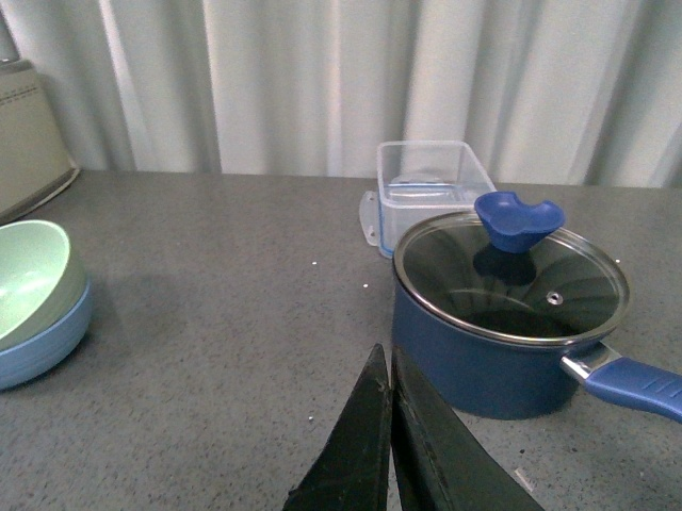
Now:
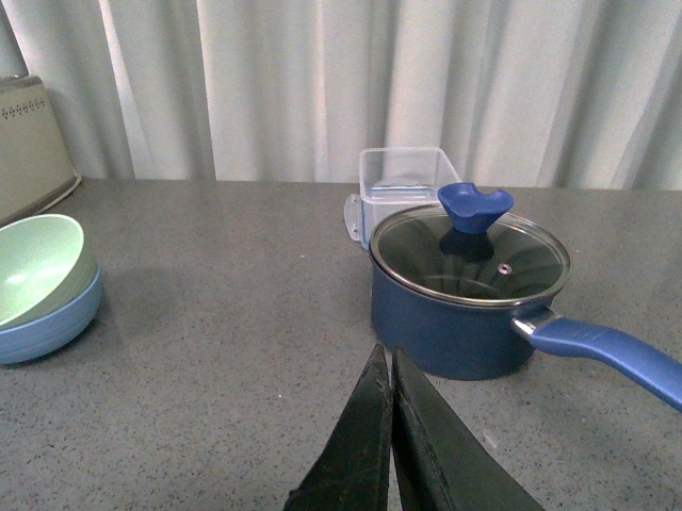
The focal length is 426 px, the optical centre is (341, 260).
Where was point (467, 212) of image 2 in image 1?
[510, 229]
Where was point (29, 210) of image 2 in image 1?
[24, 205]
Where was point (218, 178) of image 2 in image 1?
[225, 170]
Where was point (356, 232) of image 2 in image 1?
[373, 236]
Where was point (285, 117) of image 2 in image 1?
[296, 106]
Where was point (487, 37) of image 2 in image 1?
[520, 19]
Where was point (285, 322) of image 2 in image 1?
[295, 342]
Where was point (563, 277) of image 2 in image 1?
[620, 310]
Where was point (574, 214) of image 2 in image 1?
[611, 216]
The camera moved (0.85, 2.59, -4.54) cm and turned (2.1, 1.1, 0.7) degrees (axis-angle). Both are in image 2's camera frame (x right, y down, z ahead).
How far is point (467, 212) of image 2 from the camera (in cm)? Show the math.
In image 1: (510, 229)
Lens distortion: small
Without the rotation = (510, 229) rotated by (-2.1, -1.1, -0.7) degrees = (500, 243)
Shift in x = 500 - 467 = 33 px
Pixels from centre = 500 - 341 = 159 px
Depth = (focal length · move right - pixels from centre · move ahead) / shift = (426 · 0.85 - 159 · (-4.54)) / 33 = (362.1 - (-721.86)) / 33 = 1083.96 / 33 = 32.8 cm
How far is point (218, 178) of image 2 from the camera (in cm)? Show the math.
In image 1: (225, 170)
Lens distortion: small
Without the rotation = (225, 170) rotated by (-2.1, -1.1, -0.7) degrees = (216, 187)
Shift in y = 187 - 178 = 9 px, too small to triangulate
Depth ≈ 75.1 cm
